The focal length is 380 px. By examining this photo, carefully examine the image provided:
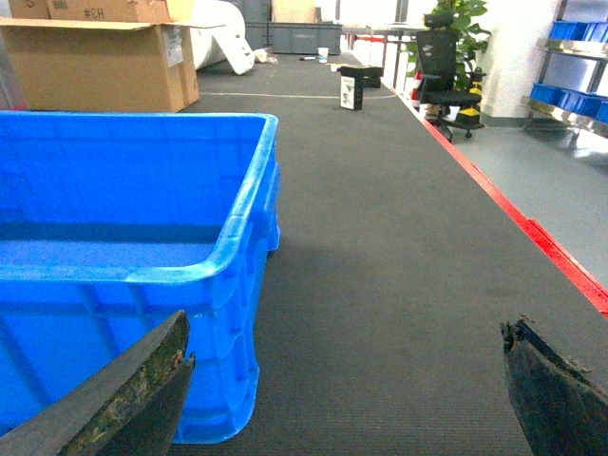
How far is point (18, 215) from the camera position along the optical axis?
1.764 feet

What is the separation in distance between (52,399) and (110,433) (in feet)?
0.77

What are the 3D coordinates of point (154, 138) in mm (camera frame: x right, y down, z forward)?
(-195, -123, 476)

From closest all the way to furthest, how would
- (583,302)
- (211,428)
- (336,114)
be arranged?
(211,428), (583,302), (336,114)

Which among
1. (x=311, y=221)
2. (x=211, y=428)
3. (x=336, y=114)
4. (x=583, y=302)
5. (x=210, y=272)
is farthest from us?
(x=336, y=114)

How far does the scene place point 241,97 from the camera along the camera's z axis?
4.751 feet

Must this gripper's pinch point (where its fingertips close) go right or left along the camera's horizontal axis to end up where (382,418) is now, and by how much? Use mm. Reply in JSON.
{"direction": "right", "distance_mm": 51}

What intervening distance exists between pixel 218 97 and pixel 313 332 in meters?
1.26

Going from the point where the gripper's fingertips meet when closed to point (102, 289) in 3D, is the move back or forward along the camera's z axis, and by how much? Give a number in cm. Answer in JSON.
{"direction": "forward", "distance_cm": 10.6}

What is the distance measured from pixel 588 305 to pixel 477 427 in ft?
0.80

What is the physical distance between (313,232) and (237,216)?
32.3 cm

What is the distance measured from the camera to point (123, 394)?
70 millimetres

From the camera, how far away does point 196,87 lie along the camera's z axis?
1.35 meters

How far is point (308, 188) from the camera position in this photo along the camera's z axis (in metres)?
0.73

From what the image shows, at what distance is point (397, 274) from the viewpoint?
0.48m

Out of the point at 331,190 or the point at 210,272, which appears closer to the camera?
the point at 210,272

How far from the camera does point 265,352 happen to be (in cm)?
36.6

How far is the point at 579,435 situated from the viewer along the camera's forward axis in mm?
74

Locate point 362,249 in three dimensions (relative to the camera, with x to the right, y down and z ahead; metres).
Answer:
(0.073, 0.019, 0.534)

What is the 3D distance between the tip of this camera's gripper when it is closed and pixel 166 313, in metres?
0.15

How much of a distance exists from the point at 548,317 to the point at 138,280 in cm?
42.4

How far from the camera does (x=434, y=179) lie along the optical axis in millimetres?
786

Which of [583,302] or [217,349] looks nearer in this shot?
[217,349]

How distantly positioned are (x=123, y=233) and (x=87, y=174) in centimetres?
9.0

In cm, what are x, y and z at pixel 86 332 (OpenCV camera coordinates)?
(-13.0, 5.6, 22.0)

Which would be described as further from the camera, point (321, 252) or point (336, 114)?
point (336, 114)

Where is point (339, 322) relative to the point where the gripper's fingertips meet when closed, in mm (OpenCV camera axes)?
(22, 70, 304)
